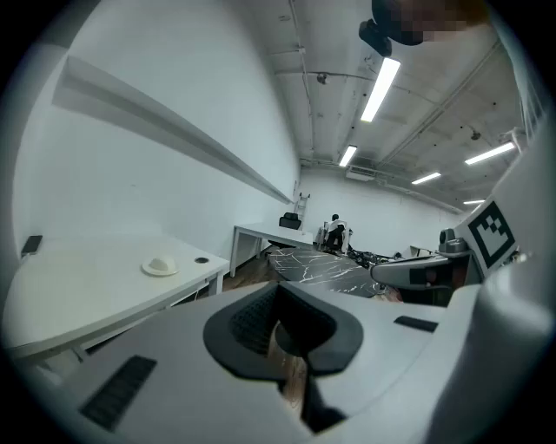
Prompt: Need the farther of pixel 195,177 and pixel 193,124 from the camera.
Response: Pixel 195,177.

Prompt: Is pixel 307,136 less than 100 cm out from the lens? Reply YES or NO.
Response: NO.

Prompt: Estimate the real-world distance between pixel 307,136 and pixel 218,144. Give it in cm. Round it.
Response: 302 cm.

Prompt: is pixel 229,245 behind pixel 355,205 depth-wise
Reply YES or NO.
Response: NO.

Prompt: Does pixel 206,279 lie beyond 90 cm of the camera? Reply YES or NO.
Response: NO.

Prompt: What's the z-distance of pixel 218,144 from the camera? Give it in cm. Round it.
Response: 92 cm.

Prompt: How far is pixel 206,279 to pixel 355,205? Give it in cm. Round it.
Response: 536 cm.

Prompt: Next, the distance between pixel 229,245 and pixel 193,124. Give it in cm. Round it.
Response: 138 cm.

